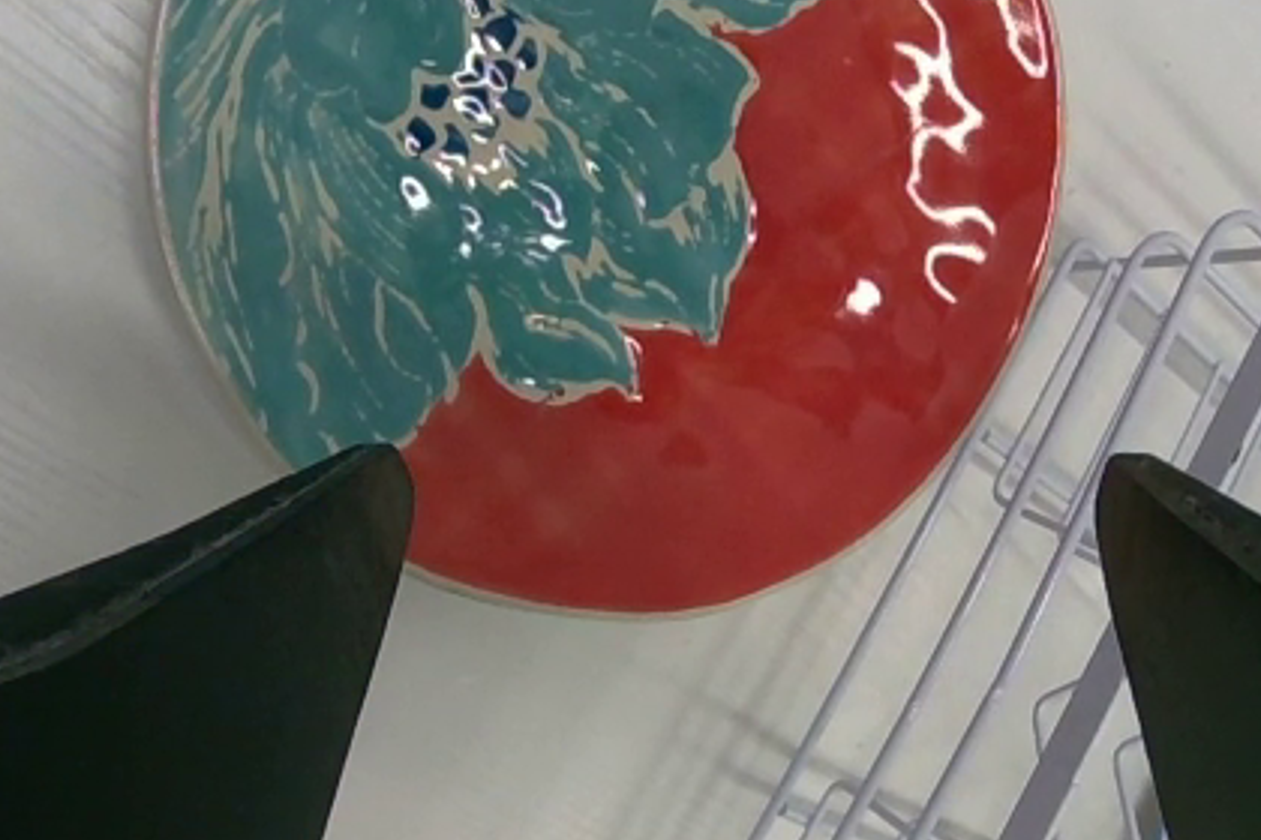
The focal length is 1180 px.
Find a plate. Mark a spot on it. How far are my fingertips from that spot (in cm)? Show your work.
Where the fingertips would meet: at (751, 470), depth ~ 14.9 cm
Plate: at (610, 79), depth ~ 26.5 cm
Forward = object depth - fingertip depth = 26.5 - 14.9 = 11.6 cm
Right of the fingertips ~ -3.6 cm
Down from the fingertips ~ -7.5 cm
Total distance = sqrt(forward**2 + right**2 + down**2) = sqrt(11.6**2 + (-3.6)**2 + (-7.5)**2) = 14.3 cm
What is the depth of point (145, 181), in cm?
22.9
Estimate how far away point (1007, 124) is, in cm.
30.4
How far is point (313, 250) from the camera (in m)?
0.234
